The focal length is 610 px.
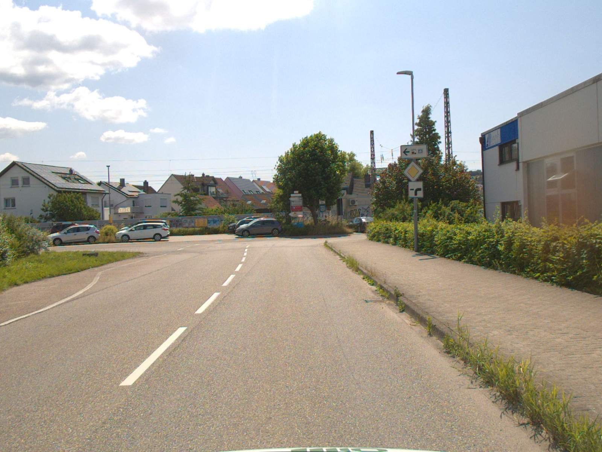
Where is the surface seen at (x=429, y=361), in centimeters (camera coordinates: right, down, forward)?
(143, 142, 672)

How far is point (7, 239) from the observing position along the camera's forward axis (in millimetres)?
27044

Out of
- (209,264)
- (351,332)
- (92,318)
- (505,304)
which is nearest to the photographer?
(351,332)

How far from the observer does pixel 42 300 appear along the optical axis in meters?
14.4

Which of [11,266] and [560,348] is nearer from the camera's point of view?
[560,348]

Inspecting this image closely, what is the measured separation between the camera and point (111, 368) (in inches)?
260

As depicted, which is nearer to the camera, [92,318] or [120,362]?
[120,362]

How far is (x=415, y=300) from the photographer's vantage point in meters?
10.3

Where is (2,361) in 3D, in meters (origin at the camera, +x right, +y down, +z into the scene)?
(-3.71, 1.59, 7.59)

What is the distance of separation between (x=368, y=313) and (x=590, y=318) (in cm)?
346

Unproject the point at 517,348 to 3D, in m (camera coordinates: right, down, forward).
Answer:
(2.28, 1.23, 6.40)

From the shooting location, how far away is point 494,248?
14706mm

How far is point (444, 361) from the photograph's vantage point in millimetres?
6513

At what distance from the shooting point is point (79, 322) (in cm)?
1043

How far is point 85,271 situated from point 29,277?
10.4 feet

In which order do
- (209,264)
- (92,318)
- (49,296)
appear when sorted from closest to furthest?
1. (92,318)
2. (49,296)
3. (209,264)

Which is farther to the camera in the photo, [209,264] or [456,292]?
[209,264]

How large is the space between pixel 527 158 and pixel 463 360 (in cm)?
1430

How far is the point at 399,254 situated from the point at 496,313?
1341 cm

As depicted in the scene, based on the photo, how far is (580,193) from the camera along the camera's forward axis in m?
16.1

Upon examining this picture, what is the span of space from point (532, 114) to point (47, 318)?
581 inches

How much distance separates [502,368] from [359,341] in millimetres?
2680

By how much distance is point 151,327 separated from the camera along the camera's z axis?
30.4ft
